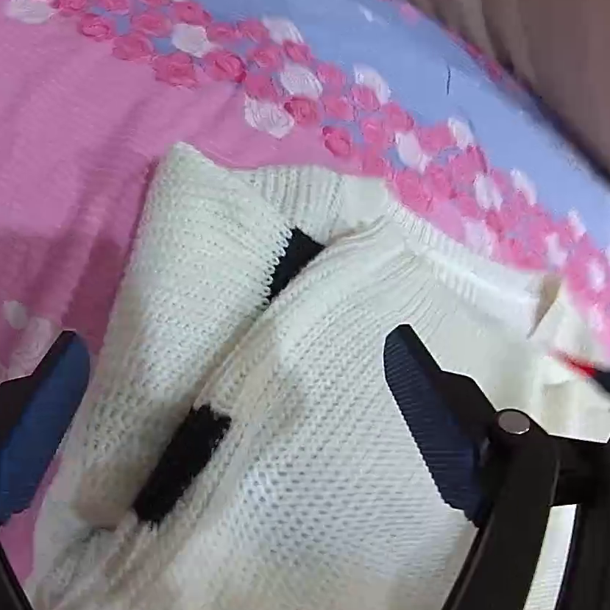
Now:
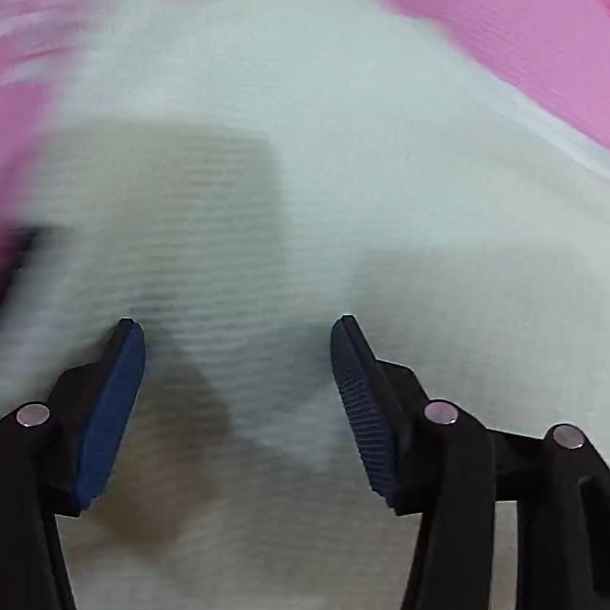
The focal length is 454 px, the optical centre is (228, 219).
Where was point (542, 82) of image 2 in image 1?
hidden
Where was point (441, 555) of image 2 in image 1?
on the gripper
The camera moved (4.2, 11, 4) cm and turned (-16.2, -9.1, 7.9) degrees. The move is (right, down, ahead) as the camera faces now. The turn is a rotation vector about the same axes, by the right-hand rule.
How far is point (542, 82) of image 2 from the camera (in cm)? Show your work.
In image 1: hidden, so can't triangulate
Depth by eye ~ 20.0 cm
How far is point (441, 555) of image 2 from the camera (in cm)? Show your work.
In image 1: it moves with the camera, so can't triangulate
Depth by eye ~ 4.5 cm
